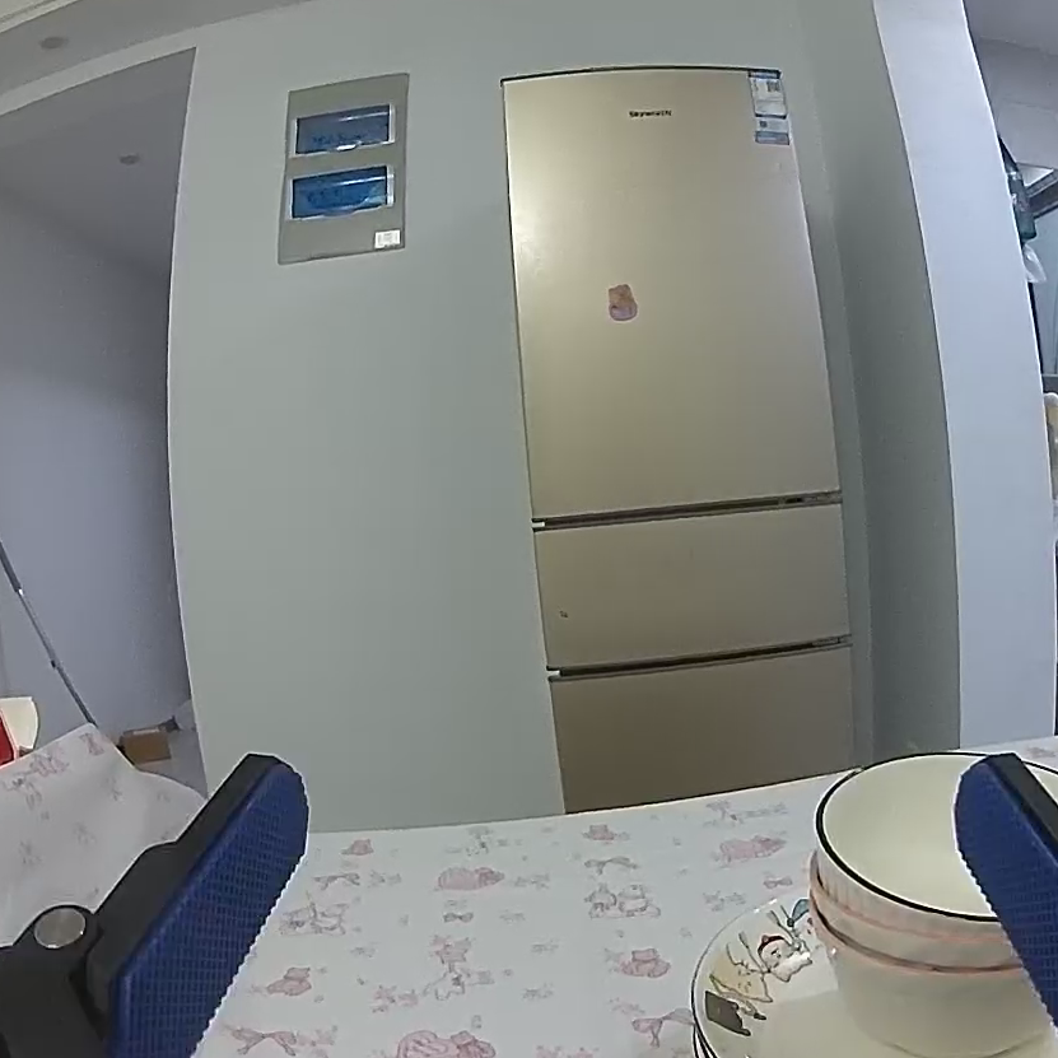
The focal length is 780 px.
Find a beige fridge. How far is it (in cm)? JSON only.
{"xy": [672, 341], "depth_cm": 127.1}
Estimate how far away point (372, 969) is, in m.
0.358
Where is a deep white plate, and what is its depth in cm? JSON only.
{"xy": [778, 1031], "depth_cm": 26.7}
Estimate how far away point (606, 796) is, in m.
1.265
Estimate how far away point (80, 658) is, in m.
2.704
